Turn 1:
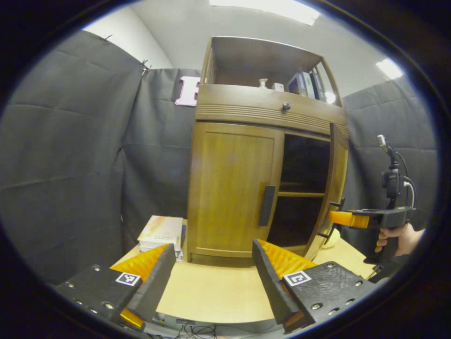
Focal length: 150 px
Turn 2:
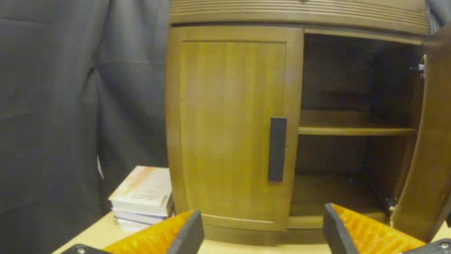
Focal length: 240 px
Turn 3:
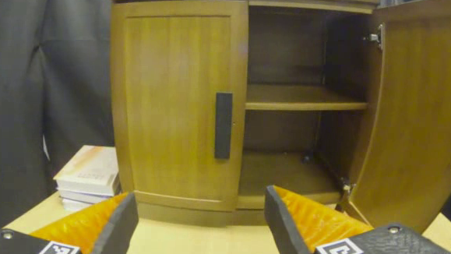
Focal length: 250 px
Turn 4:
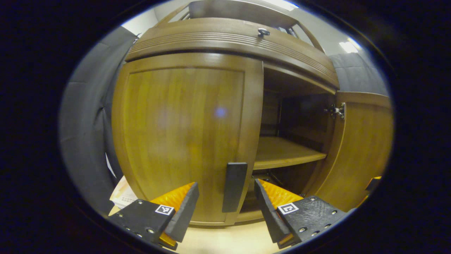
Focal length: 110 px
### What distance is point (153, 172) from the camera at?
approx. 146 mm

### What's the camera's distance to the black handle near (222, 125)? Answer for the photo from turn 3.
approx. 214 mm

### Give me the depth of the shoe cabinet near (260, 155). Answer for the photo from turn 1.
approx. 196 mm

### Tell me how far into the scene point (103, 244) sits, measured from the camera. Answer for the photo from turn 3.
approx. 83 mm

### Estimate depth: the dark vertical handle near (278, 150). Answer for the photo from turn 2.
approx. 201 mm

